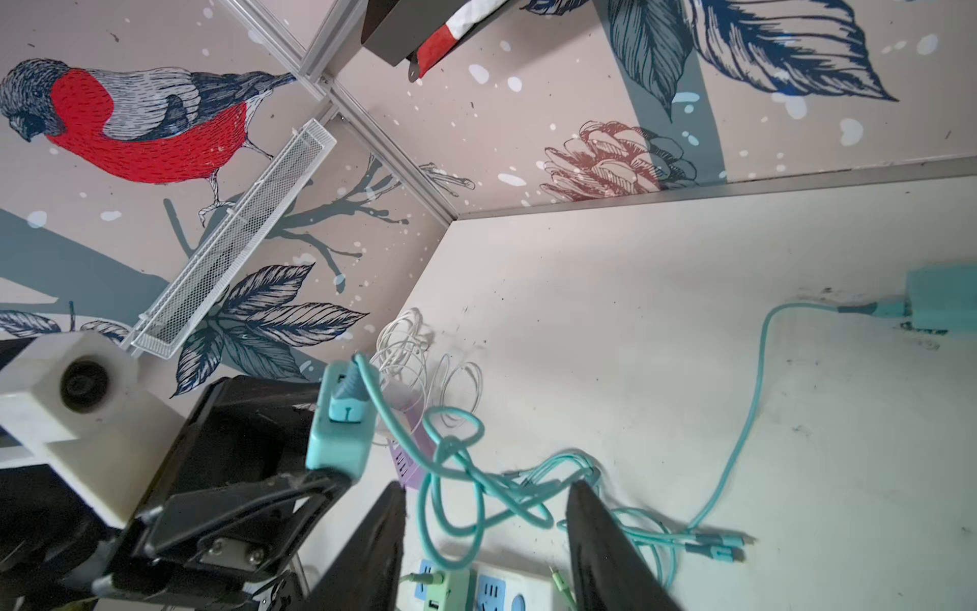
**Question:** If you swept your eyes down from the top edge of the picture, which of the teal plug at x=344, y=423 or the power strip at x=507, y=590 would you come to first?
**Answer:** the teal plug

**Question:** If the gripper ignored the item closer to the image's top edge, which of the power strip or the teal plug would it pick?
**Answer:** the power strip

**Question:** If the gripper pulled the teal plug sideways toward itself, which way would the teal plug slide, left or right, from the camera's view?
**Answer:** right

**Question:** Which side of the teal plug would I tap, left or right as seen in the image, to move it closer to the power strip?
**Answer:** left

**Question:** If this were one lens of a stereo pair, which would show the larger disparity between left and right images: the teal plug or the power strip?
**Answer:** the teal plug

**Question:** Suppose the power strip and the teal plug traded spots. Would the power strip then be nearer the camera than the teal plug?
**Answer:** yes

